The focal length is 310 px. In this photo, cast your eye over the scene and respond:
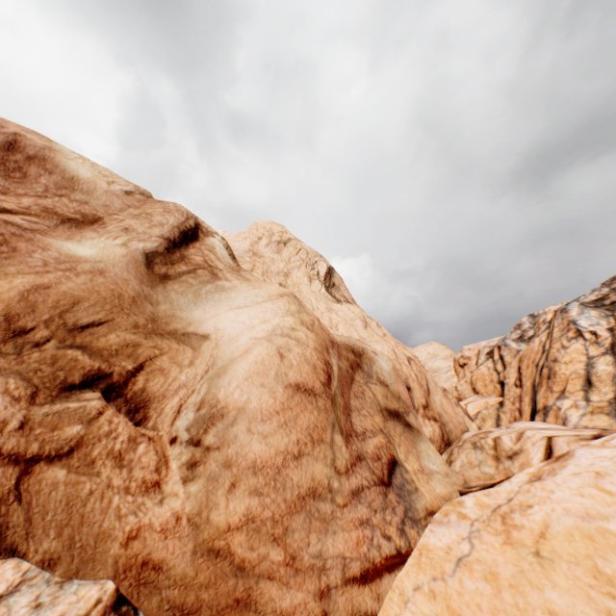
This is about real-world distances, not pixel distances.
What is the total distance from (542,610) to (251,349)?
6178mm

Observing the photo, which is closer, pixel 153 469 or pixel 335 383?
pixel 153 469

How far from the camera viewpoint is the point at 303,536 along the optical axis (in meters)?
5.58

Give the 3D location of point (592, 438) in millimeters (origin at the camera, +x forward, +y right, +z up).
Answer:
(7211, 6659, -3053)

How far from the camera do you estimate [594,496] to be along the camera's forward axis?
525 cm

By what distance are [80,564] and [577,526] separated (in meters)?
7.87

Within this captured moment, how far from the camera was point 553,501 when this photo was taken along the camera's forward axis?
5.61m

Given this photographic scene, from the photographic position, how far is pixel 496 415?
2620cm

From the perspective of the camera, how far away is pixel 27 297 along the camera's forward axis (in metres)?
5.92

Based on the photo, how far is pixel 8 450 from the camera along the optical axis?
15.8ft

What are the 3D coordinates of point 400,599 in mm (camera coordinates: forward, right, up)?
(5770, 1740, -5454)

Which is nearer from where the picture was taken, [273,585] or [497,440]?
[273,585]

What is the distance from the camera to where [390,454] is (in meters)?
7.48

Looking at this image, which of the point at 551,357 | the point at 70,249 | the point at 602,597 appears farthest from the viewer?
the point at 551,357

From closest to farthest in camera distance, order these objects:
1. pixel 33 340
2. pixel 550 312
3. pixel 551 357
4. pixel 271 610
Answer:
1. pixel 271 610
2. pixel 33 340
3. pixel 551 357
4. pixel 550 312

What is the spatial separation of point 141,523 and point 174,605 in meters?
1.40

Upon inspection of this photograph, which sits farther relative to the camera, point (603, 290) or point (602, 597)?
point (603, 290)

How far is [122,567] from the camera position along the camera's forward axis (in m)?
4.77

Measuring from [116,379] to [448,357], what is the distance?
55938mm

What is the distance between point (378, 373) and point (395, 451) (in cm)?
243

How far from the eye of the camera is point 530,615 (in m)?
4.57

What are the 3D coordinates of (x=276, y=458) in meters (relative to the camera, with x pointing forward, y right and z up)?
(5.73, -0.58, -2.80)

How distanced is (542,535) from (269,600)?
15.6ft
